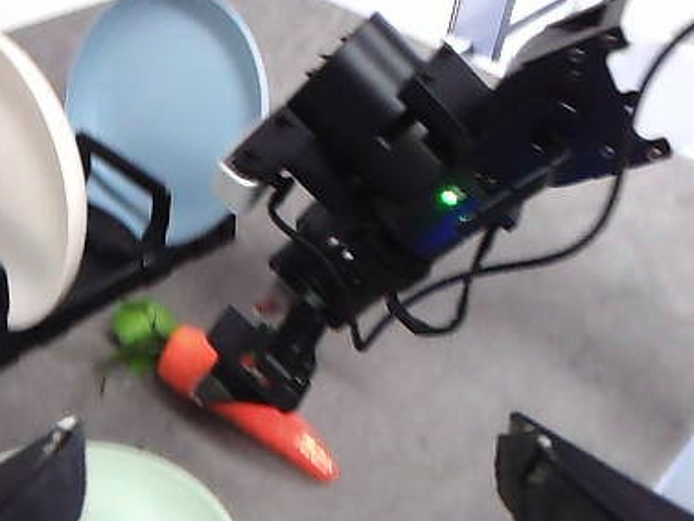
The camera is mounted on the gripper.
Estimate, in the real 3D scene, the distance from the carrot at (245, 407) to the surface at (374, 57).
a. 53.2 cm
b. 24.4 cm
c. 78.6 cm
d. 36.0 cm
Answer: b.
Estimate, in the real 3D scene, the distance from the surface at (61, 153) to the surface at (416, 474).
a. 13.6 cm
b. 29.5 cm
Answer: b.
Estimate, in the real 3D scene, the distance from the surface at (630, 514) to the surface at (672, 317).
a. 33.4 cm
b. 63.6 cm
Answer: b.
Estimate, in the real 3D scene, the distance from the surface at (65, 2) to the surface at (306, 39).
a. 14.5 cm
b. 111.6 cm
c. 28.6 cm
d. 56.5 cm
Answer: c.
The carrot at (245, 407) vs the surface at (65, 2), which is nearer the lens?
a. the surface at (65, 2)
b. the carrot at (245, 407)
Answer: b.
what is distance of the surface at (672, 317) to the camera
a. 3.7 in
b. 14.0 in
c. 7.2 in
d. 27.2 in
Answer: d.
